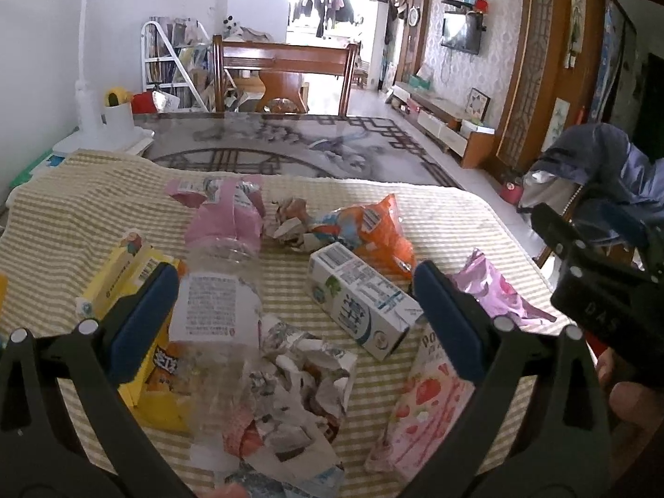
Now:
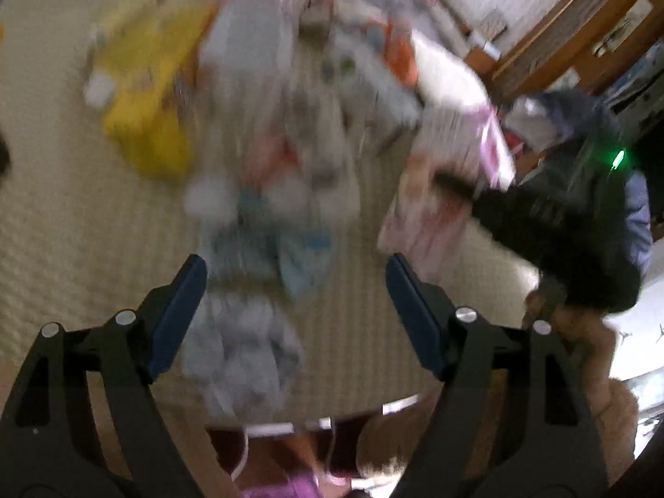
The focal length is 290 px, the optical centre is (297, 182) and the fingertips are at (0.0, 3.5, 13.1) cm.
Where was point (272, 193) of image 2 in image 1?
[249, 460]
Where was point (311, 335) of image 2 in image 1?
out of view
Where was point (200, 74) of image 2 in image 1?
[176, 348]
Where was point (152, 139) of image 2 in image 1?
[148, 413]
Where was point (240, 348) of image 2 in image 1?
out of view
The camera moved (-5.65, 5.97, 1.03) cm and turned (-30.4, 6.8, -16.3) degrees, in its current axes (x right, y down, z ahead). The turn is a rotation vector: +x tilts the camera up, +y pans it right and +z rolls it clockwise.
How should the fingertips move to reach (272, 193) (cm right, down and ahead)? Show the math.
In image 1: (249, 460)
Lens distortion: too large to triangulate
Depth ~ 13.1 cm
Right of the camera = (x - centre x) * depth / focal length = (272 - 297) * 13.1 / 290 = -1.1 cm
Down from the camera = (y - centre y) * depth / focal length = (193 - 182) * 13.1 / 290 = 0.5 cm
From the fingertips = (right, down, depth) - fingertips = (-1.1, 0.5, 13.1) - (0.0, 3.5, 13.1) = (-1.1, -3.0, 0.0) cm
If I closed now, would that point be between the fingertips? no
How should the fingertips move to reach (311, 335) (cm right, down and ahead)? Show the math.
In image 1: out of view, so can't triangulate
Depth ~ 17.3 cm
Right of the camera ~ 0.9 cm
Down from the camera ~ 10.2 cm
From the fingertips = (right, down, depth) - fingertips = (0.9, 10.2, 17.3) - (0.0, 3.5, 13.1) = (0.9, 6.7, 4.2) cm
If I closed now, would that point be between the fingertips? no
